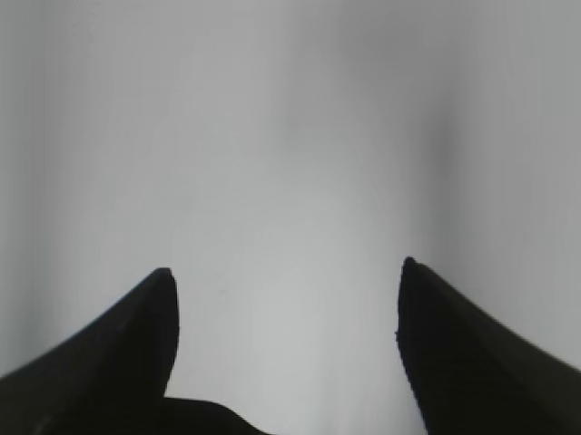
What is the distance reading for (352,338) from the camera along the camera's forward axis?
376 millimetres

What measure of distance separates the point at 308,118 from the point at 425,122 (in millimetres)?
96

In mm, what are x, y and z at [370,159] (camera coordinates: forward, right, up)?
(370, 65, 35)

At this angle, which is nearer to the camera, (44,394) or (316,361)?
(44,394)

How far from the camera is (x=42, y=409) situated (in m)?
0.06

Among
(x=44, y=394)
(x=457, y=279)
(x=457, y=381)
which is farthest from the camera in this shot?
(x=457, y=279)

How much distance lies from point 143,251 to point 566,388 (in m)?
0.36

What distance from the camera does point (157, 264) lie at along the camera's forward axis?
387 millimetres

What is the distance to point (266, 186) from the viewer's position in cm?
37.8

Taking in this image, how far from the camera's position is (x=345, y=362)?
377 mm

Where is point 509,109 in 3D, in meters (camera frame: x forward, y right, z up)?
(0.360, 0.174, 0.074)

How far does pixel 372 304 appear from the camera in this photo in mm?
374

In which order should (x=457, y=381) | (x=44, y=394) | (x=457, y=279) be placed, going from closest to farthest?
(x=44, y=394)
(x=457, y=381)
(x=457, y=279)

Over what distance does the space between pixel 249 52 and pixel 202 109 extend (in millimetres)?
62

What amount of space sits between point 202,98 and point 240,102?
3.2cm

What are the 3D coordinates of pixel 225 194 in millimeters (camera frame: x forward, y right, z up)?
(381, -57, 6)

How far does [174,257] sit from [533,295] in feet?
0.98

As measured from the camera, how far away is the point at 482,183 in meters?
0.36

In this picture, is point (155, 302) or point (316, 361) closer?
point (155, 302)

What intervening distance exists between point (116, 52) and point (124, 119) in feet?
0.19

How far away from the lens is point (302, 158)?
37.5 centimetres

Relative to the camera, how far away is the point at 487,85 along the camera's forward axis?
361mm

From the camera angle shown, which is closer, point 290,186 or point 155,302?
point 155,302
